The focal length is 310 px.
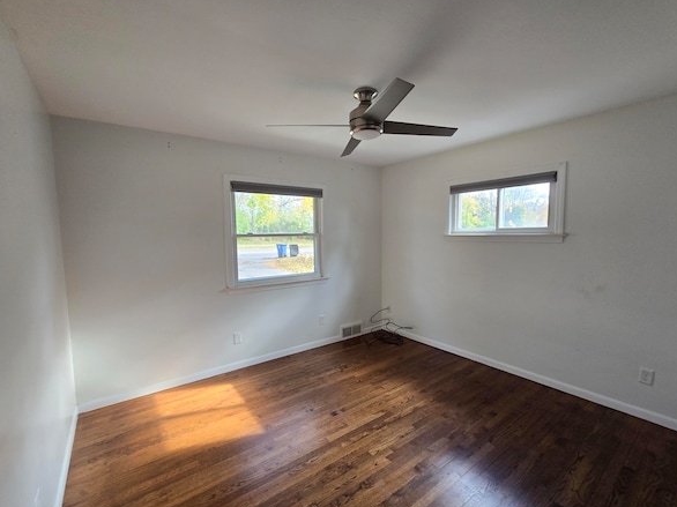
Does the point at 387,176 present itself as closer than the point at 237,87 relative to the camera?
No

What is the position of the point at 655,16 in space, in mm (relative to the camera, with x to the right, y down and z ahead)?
(1388, -1034, 1364)

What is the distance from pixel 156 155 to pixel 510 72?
2.78m

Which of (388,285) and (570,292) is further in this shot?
(388,285)

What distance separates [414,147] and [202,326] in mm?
2866

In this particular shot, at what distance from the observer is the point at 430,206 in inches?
148

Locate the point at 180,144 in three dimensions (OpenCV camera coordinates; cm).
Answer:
(-144, -99, 288)

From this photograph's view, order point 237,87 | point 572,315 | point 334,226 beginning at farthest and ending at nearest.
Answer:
point 334,226 → point 572,315 → point 237,87

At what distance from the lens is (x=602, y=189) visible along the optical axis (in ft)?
7.99

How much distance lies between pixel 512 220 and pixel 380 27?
93.0 inches

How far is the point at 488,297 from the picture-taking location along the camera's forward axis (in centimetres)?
324

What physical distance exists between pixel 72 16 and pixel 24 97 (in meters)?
0.63

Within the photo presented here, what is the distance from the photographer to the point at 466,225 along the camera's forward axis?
352cm

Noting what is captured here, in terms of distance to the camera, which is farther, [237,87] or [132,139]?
[132,139]

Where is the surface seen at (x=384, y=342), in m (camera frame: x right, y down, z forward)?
(0.60, 1.16, 3.98)

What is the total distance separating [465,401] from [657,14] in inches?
103

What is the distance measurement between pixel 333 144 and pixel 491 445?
9.53 ft

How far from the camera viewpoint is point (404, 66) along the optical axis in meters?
1.75

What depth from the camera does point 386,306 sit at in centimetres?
447

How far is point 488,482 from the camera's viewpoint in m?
1.74

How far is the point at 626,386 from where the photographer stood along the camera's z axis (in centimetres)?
236

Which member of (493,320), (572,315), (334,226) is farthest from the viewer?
(334,226)

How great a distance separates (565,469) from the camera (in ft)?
5.96
